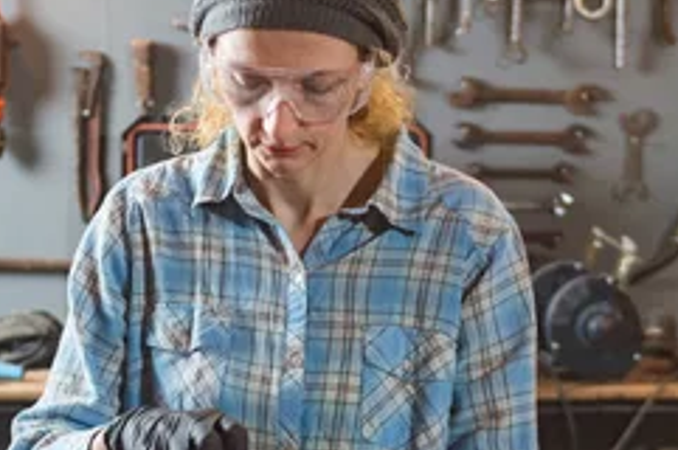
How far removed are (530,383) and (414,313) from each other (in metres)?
0.16

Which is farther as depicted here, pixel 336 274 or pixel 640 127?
pixel 640 127

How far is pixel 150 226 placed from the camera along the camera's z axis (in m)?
1.57

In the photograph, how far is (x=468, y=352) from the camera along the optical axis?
157cm

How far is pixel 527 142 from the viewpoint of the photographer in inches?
130

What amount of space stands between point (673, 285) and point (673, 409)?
52cm

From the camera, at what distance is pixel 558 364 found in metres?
2.87

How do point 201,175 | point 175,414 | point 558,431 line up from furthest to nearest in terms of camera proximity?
point 558,431
point 201,175
point 175,414

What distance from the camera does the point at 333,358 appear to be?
1.54m

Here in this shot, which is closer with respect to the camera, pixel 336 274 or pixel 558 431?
pixel 336 274

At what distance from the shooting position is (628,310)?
2.87 m

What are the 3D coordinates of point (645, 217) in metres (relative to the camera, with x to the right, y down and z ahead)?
(0.73, -0.01, 3.36)

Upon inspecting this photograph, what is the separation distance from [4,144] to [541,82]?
128 cm

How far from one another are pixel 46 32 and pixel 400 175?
1853mm

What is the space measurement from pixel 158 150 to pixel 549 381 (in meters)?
1.01

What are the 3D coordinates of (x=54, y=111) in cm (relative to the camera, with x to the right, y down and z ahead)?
(-68, -27, 325)

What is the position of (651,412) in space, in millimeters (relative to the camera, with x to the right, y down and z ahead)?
(646, 390, 2900)

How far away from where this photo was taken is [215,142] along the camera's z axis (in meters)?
1.64

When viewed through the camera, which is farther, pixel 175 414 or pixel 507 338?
pixel 507 338

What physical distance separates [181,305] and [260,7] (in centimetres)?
36

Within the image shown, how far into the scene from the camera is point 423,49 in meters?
3.30

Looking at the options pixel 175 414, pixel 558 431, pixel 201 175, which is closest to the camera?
pixel 175 414

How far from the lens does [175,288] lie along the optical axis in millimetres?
1550
